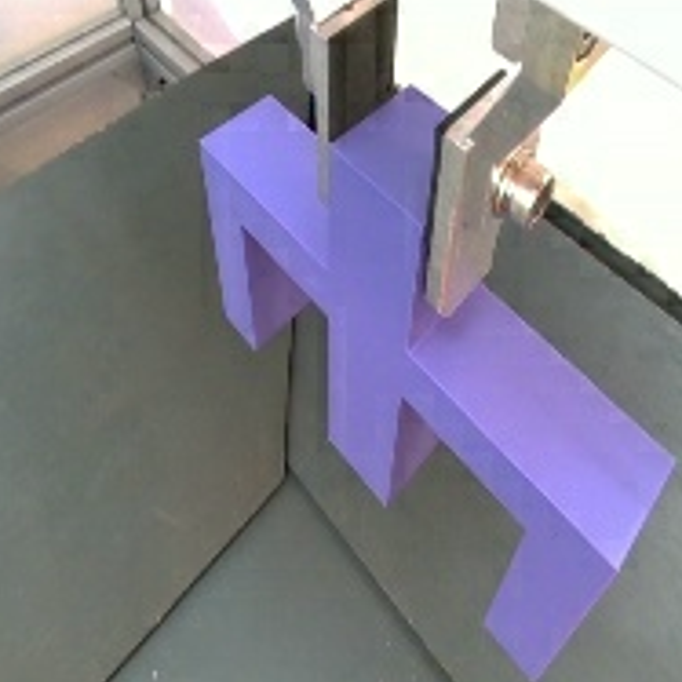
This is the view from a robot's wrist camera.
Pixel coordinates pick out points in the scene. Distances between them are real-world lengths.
A straight line from the spot at pixel (x=293, y=300) to the spot at pixel (x=596, y=578) would be 6 inches long.
Measured from the camera, the spot at pixel (x=344, y=16) is 5 inches away.
The z-distance from the camera to the spot at pixel (x=643, y=457) is 6 inches.
For the spot at pixel (x=322, y=41) versus the spot at pixel (x=34, y=508), the deeper object is the spot at pixel (x=34, y=508).
